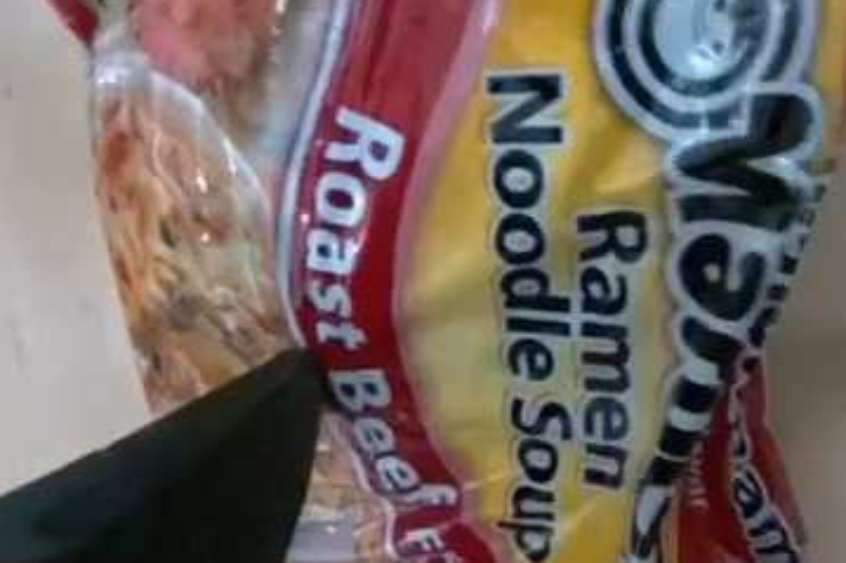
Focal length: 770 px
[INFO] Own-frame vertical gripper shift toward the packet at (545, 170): Up.
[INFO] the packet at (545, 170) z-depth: 8 centimeters.
